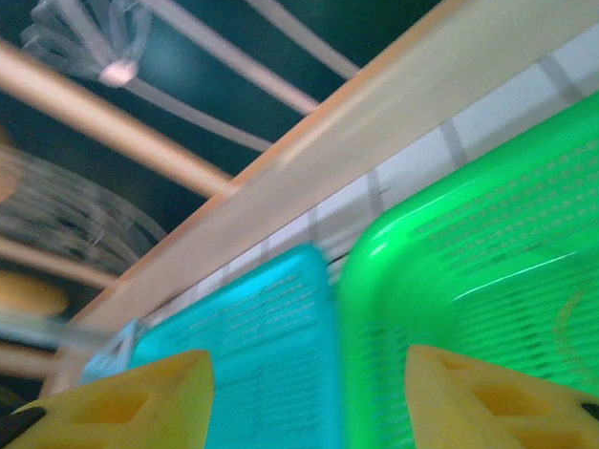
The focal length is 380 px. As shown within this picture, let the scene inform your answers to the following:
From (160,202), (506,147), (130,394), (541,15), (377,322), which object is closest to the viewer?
(130,394)

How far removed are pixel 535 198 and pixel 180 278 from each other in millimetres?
575

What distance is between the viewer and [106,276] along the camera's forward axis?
26.11 inches

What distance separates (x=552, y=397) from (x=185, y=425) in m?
0.067

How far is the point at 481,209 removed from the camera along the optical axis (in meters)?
0.243

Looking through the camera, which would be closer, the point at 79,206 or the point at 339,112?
the point at 339,112

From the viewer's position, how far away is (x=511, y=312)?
0.884 feet

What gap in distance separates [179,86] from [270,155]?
0.405 feet

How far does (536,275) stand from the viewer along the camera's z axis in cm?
26.3

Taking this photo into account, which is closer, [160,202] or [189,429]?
[189,429]

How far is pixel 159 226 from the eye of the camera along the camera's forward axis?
550mm

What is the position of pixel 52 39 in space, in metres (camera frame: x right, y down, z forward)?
(-0.219, -0.163, 0.332)

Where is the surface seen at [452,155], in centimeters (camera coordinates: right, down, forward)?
(15.3, -6.9, 37.7)

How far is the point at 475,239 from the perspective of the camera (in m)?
0.260

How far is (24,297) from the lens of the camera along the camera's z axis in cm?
72.6

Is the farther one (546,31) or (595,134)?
(546,31)

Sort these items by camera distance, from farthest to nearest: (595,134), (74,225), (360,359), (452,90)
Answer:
(74,225), (452,90), (360,359), (595,134)

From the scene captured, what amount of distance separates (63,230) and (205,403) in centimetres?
57.4

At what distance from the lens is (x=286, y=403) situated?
1.303 ft

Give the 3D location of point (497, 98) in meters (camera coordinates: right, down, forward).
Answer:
(0.192, -0.122, 0.365)

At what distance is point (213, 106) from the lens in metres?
0.389

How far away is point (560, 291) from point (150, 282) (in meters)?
0.618

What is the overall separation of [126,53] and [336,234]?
0.286 m
